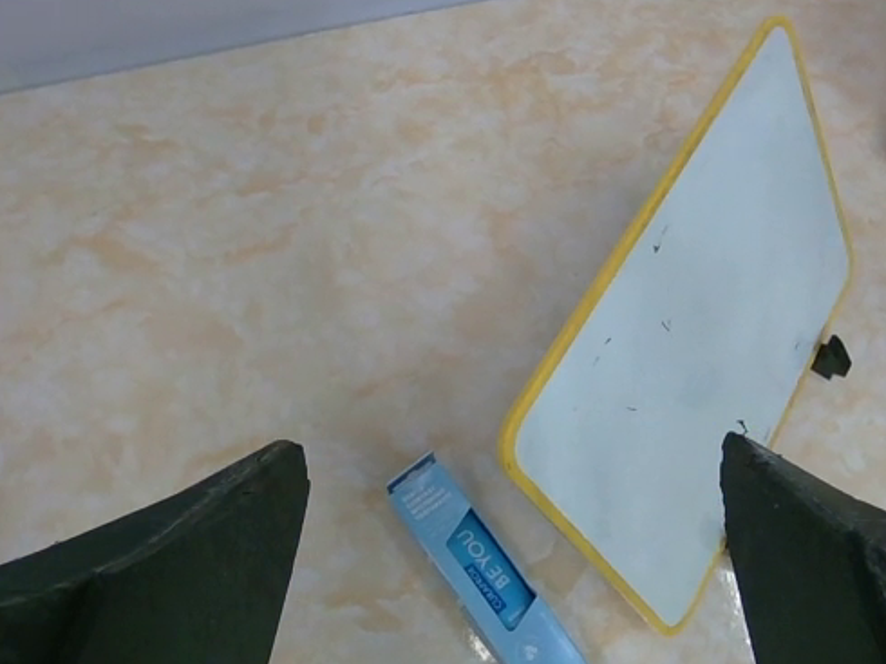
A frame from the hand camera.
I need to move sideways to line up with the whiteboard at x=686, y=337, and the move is 3.6in right.
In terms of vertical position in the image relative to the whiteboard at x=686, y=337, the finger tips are further down.
